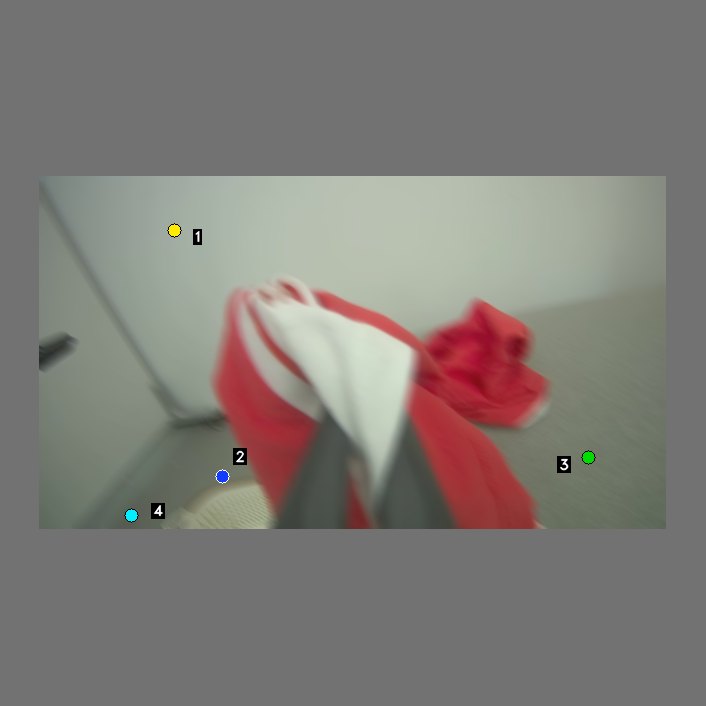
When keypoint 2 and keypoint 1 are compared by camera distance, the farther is keypoint 2.
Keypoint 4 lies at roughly 79 centimeters from the camera.
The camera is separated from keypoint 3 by 26 centimeters.
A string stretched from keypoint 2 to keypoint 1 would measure 82 centimeters.
